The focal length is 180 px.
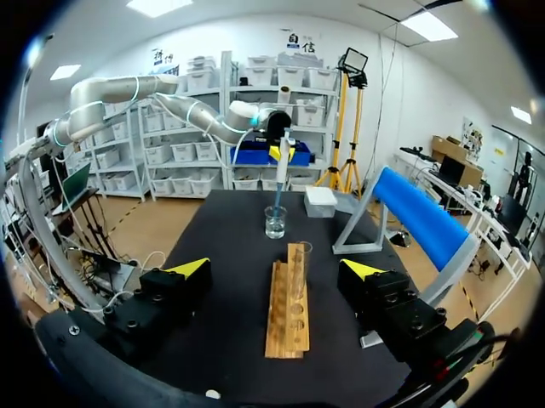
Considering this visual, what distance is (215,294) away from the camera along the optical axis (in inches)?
13.85

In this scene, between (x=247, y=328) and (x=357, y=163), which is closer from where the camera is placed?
(x=247, y=328)

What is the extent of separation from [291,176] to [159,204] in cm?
186.7

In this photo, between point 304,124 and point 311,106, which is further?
point 304,124

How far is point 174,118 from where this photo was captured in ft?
5.50

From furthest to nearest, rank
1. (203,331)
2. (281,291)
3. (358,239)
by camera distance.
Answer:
(358,239)
(281,291)
(203,331)

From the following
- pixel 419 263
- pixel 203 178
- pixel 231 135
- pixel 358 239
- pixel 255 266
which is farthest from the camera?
pixel 203 178

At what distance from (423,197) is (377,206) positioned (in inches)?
93.24

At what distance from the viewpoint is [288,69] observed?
1.47 metres

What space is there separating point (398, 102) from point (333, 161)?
5.468 ft

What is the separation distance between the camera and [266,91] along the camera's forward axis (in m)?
1.91

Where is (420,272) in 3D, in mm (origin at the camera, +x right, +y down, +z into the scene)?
(1351, 688, 1171)

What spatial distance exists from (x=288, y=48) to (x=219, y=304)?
2588 mm

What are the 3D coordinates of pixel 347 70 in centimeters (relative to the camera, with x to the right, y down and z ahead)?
(68.9, -124.0, 129.4)

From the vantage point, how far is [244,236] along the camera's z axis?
54.3cm

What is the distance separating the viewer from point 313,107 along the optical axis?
158.2 centimetres

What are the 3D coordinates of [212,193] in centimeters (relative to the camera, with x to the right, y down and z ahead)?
(-29.3, -2.7, 79.3)

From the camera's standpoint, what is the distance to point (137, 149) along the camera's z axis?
2178 millimetres

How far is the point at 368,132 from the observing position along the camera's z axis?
2.21 m

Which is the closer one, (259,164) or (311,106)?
(311,106)

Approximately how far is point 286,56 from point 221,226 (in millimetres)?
2270

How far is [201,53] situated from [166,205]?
2164 mm

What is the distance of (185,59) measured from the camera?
1.70m
